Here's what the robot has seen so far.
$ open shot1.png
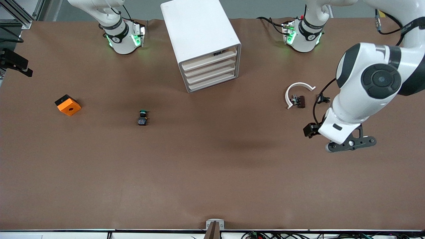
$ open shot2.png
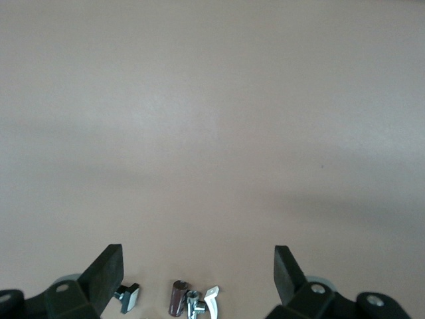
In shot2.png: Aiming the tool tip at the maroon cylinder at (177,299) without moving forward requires 6 cm left and 23 cm down.
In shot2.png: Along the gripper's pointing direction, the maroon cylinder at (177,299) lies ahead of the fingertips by 32 cm.
